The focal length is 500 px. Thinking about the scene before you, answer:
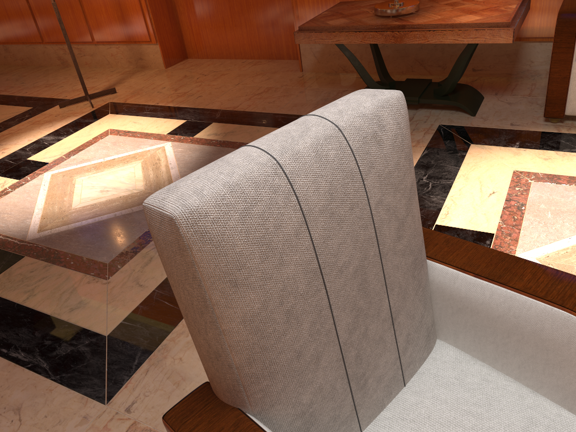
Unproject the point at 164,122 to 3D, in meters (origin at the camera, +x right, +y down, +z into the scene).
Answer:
(-0.92, -0.70, 3.71)

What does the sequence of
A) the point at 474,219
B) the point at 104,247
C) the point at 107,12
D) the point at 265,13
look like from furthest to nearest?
the point at 107,12 → the point at 265,13 → the point at 104,247 → the point at 474,219

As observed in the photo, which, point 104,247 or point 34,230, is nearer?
point 104,247

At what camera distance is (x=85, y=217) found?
105 inches

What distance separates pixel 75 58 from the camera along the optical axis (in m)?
4.20

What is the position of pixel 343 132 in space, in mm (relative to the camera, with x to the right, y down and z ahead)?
(96, -146, 869)

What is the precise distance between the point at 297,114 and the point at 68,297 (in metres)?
1.98

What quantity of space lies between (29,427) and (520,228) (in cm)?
194

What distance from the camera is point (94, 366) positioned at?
5.84 feet

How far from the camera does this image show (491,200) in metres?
2.28

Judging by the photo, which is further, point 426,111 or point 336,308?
point 426,111

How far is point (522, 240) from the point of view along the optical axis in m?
2.02

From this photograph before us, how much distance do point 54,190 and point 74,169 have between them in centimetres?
25

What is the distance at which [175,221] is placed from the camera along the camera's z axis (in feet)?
2.29

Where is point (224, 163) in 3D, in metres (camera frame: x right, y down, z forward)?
(-0.10, -0.08, 0.79)

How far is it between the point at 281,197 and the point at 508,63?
3.26 meters

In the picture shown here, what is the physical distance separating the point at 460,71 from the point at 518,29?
38 cm

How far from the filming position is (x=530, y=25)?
10.6 feet

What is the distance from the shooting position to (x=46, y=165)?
3.33m

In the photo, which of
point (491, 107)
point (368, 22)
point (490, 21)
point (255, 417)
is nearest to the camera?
point (255, 417)

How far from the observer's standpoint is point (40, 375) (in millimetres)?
1784

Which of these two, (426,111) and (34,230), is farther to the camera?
(426,111)

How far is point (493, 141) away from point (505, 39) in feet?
1.75
